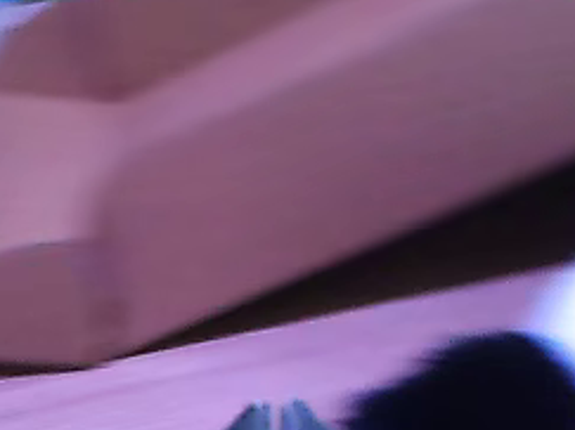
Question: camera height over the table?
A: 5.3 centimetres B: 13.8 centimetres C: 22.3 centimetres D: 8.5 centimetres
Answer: C

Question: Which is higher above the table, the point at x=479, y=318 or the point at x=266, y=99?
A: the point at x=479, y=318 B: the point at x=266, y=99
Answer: B

